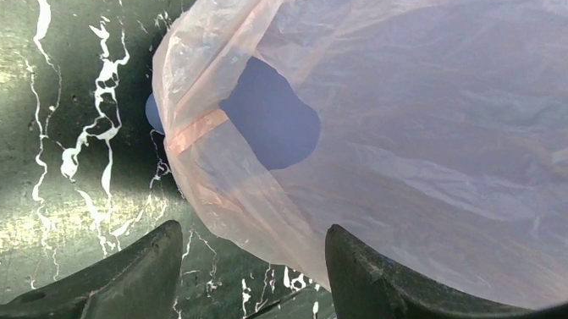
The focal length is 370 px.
> Left or right: where is the trash bag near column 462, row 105 relative to the jaws? Answer in a sentence.
The trash bag lies to the gripper's right.
> Guess how far the trash bag is from the lens. Answer in a sentence.
The trash bag is at a depth of 4.2 inches.
